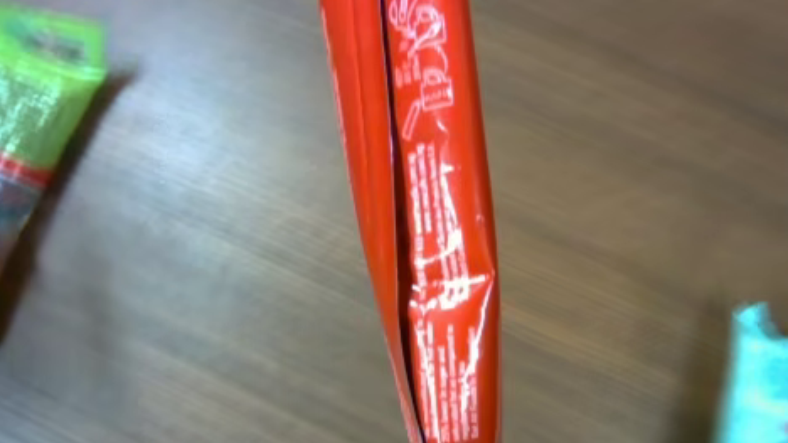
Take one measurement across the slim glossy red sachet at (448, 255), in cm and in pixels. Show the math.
True size ≈ 1.9 cm
Endpoints: (369, 265), (496, 250)
Apparent size = √((496 − 369)² + (265 − 250)²) = 128 px
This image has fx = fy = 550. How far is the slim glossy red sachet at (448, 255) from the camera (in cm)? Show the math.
Depth = focal length × true size / apparent size = 550 × 1.9 / 128 = 8.2 cm
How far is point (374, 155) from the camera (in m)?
0.078
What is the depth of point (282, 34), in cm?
29.2
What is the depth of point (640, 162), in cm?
28.1
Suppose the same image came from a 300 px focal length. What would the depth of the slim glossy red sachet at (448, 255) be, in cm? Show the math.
Depth = focal length × true size / apparent size = 300 × 1.9 / 128 = 4.5 cm
